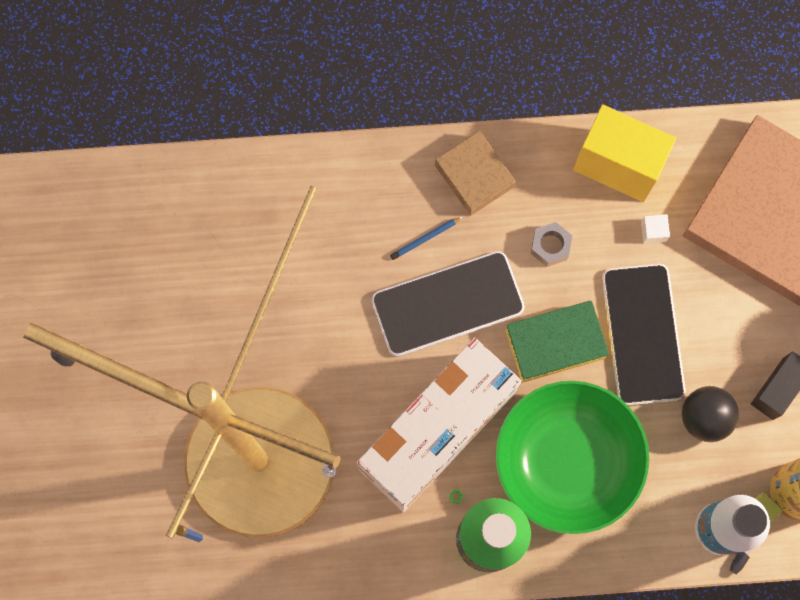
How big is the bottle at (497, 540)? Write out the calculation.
Physical span ≈ 6.4 cm
Opposite edges: (468, 511), (517, 560)
Apparent span = √((517 - 468)² + (560 - 511)²) = 69 px
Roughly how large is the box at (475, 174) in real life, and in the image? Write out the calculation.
Physical span ≈ 7.0 cm
Opposite edges: (455, 146), (494, 199)
Apparent span = √((494 - 455)² + (199 - 146)²) = 66 px
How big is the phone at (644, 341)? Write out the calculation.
Physical span ≈ 14.2 cm
Opposite edges: (634, 266), (652, 402)
Apparent span = √((652 - 634)² + (402 - 266)²) = 137 px
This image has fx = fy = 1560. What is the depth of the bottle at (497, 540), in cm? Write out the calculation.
Depth = focal length × physical span / apparent span = 1560 × 6.4 / 69 = 144.7 cm
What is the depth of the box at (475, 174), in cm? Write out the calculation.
Depth = focal length × physical span / apparent span = 1560 × 7.0 / 66 = 165.5 cm
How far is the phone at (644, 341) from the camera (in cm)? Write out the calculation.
Depth = focal length × physical span / apparent span = 1560 × 14.2 / 137 = 161.7 cm
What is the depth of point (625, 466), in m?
1.563
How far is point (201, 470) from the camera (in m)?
1.231
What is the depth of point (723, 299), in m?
1.613
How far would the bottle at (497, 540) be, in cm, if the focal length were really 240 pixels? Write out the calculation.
Depth = focal length × physical span / apparent span = 240 × 6.4 / 69 = 22.3 cm
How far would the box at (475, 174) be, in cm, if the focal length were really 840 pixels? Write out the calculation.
Depth = focal length × physical span / apparent span = 840 × 7.0 / 66 = 89.1 cm
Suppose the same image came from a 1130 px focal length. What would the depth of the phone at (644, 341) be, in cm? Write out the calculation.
Depth = focal length × physical span / apparent span = 1130 × 14.2 / 137 = 117.1 cm
